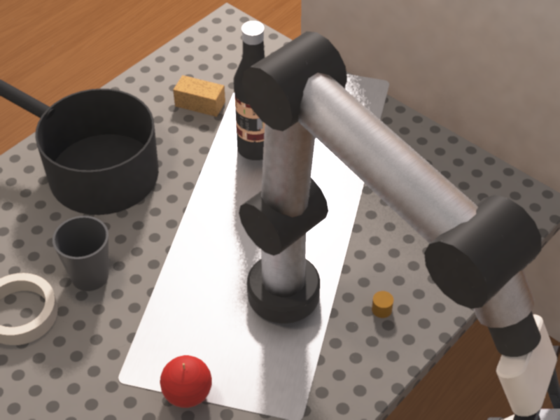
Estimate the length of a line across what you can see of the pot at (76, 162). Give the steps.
True span ≈ 18.2 cm
Edges: (72, 210), (82, 91)
Span in pixels = √((82 - 72)² + (210 - 91)²) = 119 px
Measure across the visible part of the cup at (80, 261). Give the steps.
True span ≈ 10.0 cm
Edges: (80, 216), (80, 289)
Span in pixels = 289 - 216 = 73 px
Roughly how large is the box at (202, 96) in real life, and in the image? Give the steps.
True span ≈ 8.3 cm
Edges: (174, 89), (225, 102)
Span in pixels = √((225 - 174)² + (102 - 89)²) = 53 px
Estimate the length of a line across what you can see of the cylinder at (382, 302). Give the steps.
True span ≈ 3.4 cm
Edges: (382, 291), (382, 317)
Span in pixels = 317 - 291 = 26 px
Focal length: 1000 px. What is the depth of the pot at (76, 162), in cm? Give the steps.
Depth = focal length × true span / span in pixels = 1000 × 18.2 / 119 = 152.9 cm
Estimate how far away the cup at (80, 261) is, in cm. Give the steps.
Depth = focal length × true span / span in pixels = 1000 × 10.0 / 73 = 137.0 cm
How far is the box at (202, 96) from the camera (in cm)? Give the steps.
Depth = focal length × true span / span in pixels = 1000 × 8.3 / 53 = 156.6 cm
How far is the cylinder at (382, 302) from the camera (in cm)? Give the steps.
Depth = focal length × true span / span in pixels = 1000 × 3.4 / 26 = 130.8 cm
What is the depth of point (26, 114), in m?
2.499
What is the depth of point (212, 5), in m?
2.780
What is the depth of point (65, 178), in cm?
140.2
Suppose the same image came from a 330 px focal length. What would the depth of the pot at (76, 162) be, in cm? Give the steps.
Depth = focal length × true span / span in pixels = 330 × 18.2 / 119 = 50.5 cm
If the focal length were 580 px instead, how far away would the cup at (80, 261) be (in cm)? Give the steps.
Depth = focal length × true span / span in pixels = 580 × 10.0 / 73 = 79.5 cm
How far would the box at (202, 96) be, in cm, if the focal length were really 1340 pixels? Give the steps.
Depth = focal length × true span / span in pixels = 1340 × 8.3 / 53 = 209.8 cm
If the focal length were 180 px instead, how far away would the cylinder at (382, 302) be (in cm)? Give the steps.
Depth = focal length × true span / span in pixels = 180 × 3.4 / 26 = 23.5 cm
